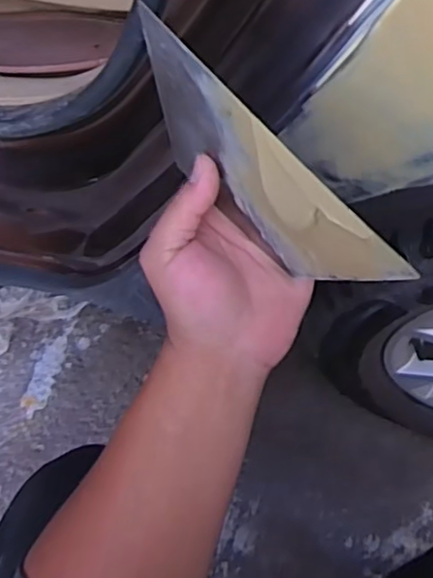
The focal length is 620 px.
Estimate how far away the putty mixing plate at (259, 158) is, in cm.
32.4
